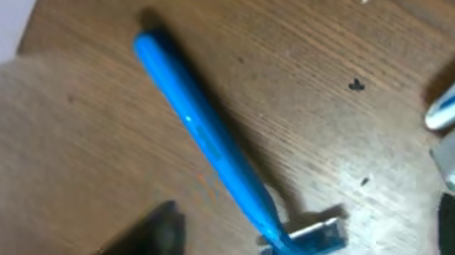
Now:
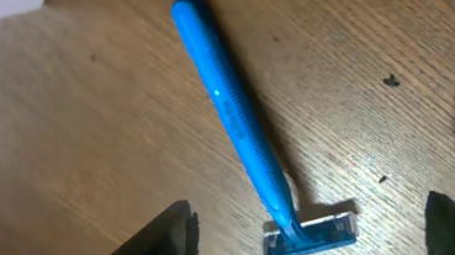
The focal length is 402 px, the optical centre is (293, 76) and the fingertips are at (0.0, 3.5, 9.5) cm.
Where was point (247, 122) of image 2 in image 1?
[222, 143]
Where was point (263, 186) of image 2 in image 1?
[246, 203]
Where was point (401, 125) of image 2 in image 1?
[373, 126]
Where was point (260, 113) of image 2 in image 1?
[236, 133]
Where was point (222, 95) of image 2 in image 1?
[194, 120]
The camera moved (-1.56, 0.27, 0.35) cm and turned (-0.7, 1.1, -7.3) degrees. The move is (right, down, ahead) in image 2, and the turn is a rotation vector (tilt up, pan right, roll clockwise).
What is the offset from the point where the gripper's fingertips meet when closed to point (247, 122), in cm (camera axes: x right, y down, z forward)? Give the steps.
Same point in image 1: (222, 143)
Lens distortion: small
Corrected for the turn = (222, 143) rotated by (0.7, -1.1, 7.3) degrees = (207, 128)
Disparity in x = 207 - 247 = -40 px
Pixels from centre = 207 - 293 = -86 px
Depth = (focal length * move right - pixels from centre * move ahead) / disparity = (402 * (-1.56) - (-86) * 0.35) / (-40) = (-627.12 - (-30.1)) / (-40) = -597.02 / (-40) = 14.9 cm
Right of the camera = (x - centre x) * depth / focal length = (247 - 293) * 14.9 / 402 = -1.7 cm
Down from the camera = (y - centre y) * depth / focal length = (122 - 76) * 14.9 / 402 = 1.7 cm
Offset = (right, down, depth) - fingertips = (-1.7, 1.7, 14.9) - (0.0, 3.5, 9.5) = (-1.7, -1.8, 5.4) cm
Between the fingers? no
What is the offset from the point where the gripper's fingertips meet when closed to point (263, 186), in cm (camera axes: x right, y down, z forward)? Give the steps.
Same point in image 1: (246, 203)
Lens distortion: small
Corrected for the turn = (246, 203) rotated by (0.7, -1.1, 7.3) degrees = (223, 191)
Disparity in x = 223 - 263 = -40 px
Pixels from centre = 223 - 293 = -70 px
Depth = (focal length * move right - pixels from centre * move ahead) / disparity = (402 * (-1.56) - (-70) * 0.35) / (-40) = (-627.12 - (-24.5)) / (-40) = -602.62 / (-40) = 15.1 cm
Right of the camera = (x - centre x) * depth / focal length = (263 - 293) * 15.1 / 402 = -1.1 cm
Down from the camera = (y - centre y) * depth / focal length = (186 - 76) * 15.1 / 402 = 4.1 cm
Offset = (right, down, depth) - fingertips = (-1.1, 4.1, 15.1) - (0.0, 3.5, 9.5) = (-1.1, 0.6, 5.6) cm
Between the fingers? no
